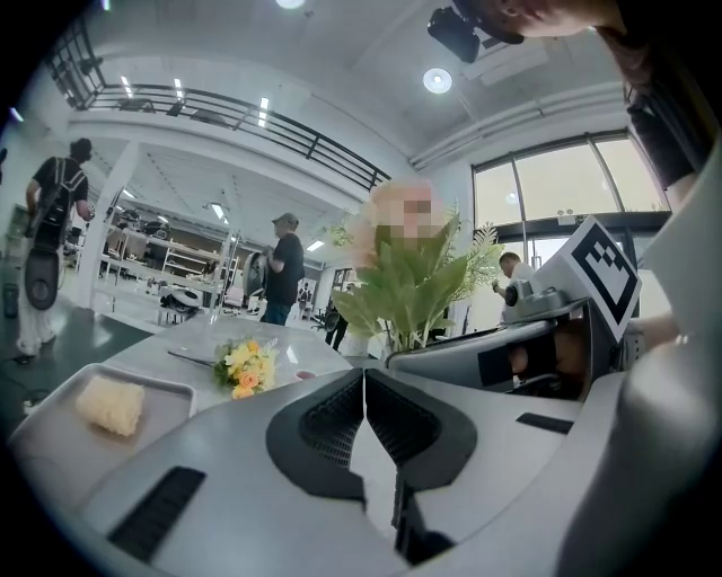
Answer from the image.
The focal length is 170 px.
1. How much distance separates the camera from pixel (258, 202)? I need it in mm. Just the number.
3029
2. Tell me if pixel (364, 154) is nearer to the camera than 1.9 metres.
no
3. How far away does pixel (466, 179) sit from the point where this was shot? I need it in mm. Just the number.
2811
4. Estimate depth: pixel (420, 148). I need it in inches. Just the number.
129.1
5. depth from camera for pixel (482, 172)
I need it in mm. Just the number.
2857
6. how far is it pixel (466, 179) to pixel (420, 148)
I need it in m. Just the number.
1.427
